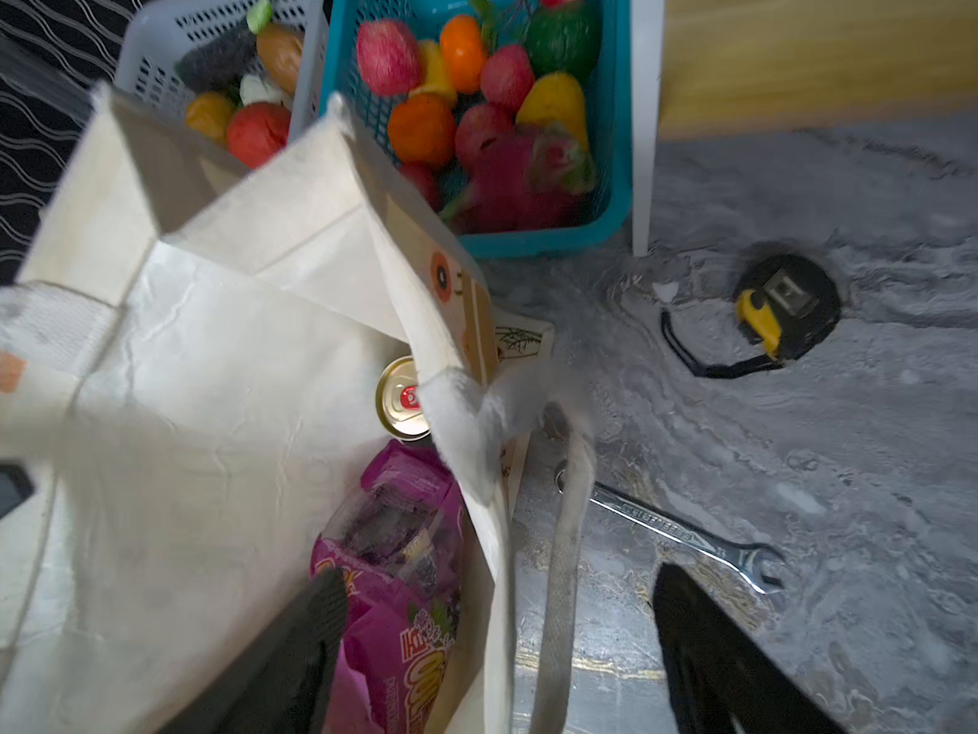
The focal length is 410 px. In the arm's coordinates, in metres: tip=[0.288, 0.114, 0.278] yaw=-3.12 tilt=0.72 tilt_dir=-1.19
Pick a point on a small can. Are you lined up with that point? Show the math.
Small can: pixel (400, 397)
Where the gripper would land, going straight down: (518, 562)
Error right in the image ≈ -0.112 m
Error up in the image ≈ 0.059 m
Image right, in the arm's axes = (cos(yaw), sin(yaw)) = (cos(-3.12), sin(-3.12)) = (-1.000, -0.022)
Image up, in the arm's axes = (-sin(yaw), cos(yaw)) = (0.022, -1.000)
Move = error right × image right + error up × image up = -0.112 × (-1.000, -0.022) + 0.059 × (0.022, -1.000) = (0.113, -0.057) m
Target = tip + move = (0.288, 0.114) + (0.113, -0.057) = (0.401, 0.057) m
Length of the move = √(0.113² + (-0.057)²) = 0.127 m
Lined up (within 0.02 m)? 0.127 ≥ 0.02, so no
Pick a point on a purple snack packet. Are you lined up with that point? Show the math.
Purple snack packet: pixel (403, 559)
Where the gripper would land, going straight down: (518, 562)
Error right in the image ≈ -0.103 m
Error up in the image ≈ -0.034 m
Image right, in the arm's axes = (cos(yaw), sin(yaw)) = (cos(-3.12), sin(-3.12)) = (-1.000, -0.022)
Image up, in the arm's axes = (-sin(yaw), cos(yaw)) = (0.022, -1.000)
Move = error right × image right + error up × image up = -0.103 × (-1.000, -0.022) + (-0.034) × (0.022, -1.000) = (0.102, 0.036) m
Target = tip + move = (0.288, 0.114) + (0.102, 0.036) = (0.390, 0.150) m
Length of the move = √(0.102² + 0.036²) = 0.108 m
Lined up (within 0.02 m)? 0.108 ≥ 0.02, so no
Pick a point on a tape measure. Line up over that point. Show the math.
Tape measure: pixel (784, 306)
Where the gripper would land, going straight down: (518, 562)
Error right in the image ≈ 0.149 m
Error up in the image ≈ 0.122 m
Image right, in the arm's axes = (cos(yaw), sin(yaw)) = (cos(-3.12), sin(-3.12)) = (-1.000, -0.022)
Image up, in the arm's axes = (-sin(yaw), cos(yaw)) = (0.022, -1.000)
Move = error right × image right + error up × image up = 0.149 × (-1.000, -0.022) + 0.122 × (0.022, -1.000) = (-0.146, -0.125) m
Target = tip + move = (0.288, 0.114) + (-0.146, -0.125) = (0.142, -0.011) m
Length of the move = √((-0.146)² + (-0.125)²) = 0.192 m
Lined up to begin with (within 0.02 m)? 0.192 ≥ 0.02, so no
